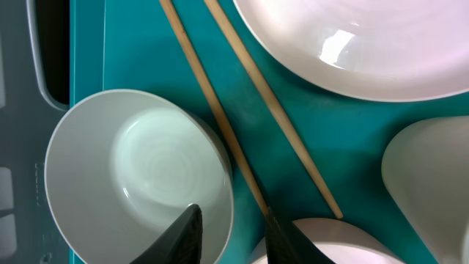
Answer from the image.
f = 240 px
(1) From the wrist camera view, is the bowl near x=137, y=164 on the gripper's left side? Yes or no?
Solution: Yes
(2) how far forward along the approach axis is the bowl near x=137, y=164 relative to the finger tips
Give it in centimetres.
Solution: ~8.1 centimetres
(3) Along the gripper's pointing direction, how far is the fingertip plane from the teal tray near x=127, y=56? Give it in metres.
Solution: ~0.106 metres
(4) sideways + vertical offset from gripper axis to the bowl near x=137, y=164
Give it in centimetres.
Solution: Left by 7.3 centimetres, down by 2.7 centimetres
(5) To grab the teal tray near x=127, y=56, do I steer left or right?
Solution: Left
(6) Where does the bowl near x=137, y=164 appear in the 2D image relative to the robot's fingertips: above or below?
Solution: Above
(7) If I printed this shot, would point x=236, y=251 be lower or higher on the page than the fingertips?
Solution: Lower
